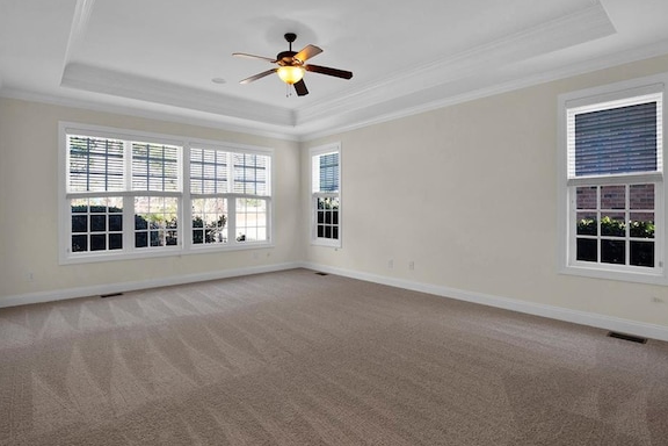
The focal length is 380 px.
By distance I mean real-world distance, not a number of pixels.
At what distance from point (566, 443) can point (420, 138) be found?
436 centimetres

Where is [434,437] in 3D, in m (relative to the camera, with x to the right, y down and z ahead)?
(0.56, 1.19, 2.14)

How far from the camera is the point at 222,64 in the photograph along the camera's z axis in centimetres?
457

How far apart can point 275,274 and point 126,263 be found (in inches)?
97.3

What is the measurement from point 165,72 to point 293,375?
4.11m

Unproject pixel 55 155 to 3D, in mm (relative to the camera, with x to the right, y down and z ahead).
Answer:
(-3779, -920, 5083)

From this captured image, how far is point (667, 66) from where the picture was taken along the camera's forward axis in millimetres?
3584

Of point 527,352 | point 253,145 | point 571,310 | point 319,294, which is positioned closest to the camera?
point 527,352

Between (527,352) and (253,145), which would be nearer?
(527,352)

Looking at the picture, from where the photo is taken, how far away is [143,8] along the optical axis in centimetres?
326

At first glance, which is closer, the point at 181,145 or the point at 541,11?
the point at 541,11

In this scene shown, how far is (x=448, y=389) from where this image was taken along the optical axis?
2.68m

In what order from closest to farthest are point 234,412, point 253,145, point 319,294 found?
point 234,412, point 319,294, point 253,145

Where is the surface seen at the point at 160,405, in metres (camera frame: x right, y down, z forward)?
(-1.11, 1.17, 2.45)

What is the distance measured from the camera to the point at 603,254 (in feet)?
13.4

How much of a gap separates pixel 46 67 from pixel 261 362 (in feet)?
12.8

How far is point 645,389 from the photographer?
2693 millimetres

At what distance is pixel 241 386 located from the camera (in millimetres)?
2727

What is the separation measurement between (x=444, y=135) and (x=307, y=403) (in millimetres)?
4150

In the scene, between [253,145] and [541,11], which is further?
[253,145]

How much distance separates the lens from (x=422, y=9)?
11.1 ft

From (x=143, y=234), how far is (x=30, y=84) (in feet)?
7.92

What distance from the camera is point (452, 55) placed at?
4.37 meters
